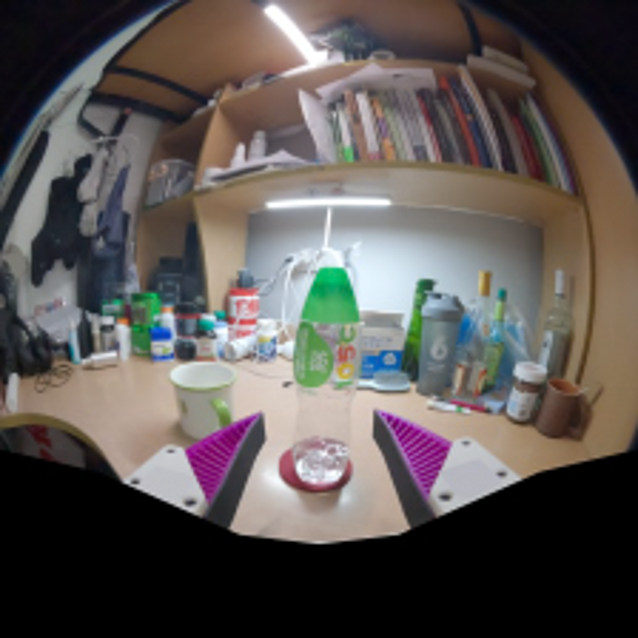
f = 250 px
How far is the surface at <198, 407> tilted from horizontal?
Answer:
84°
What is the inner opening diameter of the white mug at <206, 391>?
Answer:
9 cm
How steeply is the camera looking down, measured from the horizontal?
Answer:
9°
